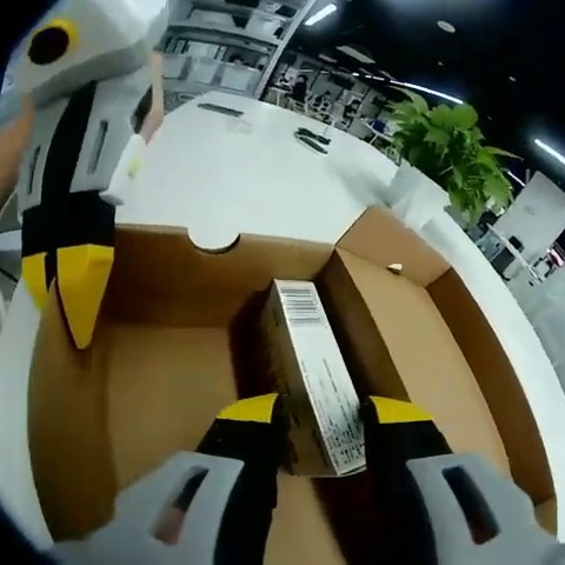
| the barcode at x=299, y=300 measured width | 2.0 cm |
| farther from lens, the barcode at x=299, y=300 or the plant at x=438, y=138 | The plant |
